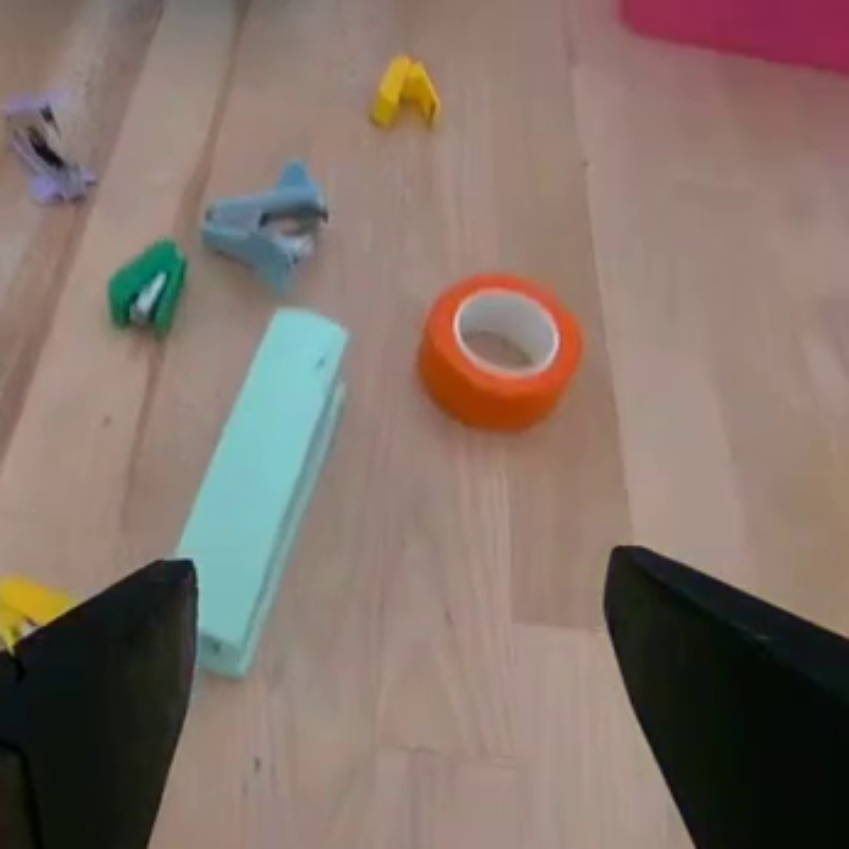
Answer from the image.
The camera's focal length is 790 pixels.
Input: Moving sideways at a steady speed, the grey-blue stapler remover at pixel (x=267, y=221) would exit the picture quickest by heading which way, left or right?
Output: Left
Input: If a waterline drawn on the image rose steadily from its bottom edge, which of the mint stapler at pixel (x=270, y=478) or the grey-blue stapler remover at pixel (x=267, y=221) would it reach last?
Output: The grey-blue stapler remover
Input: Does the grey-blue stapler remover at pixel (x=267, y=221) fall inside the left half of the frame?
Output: Yes
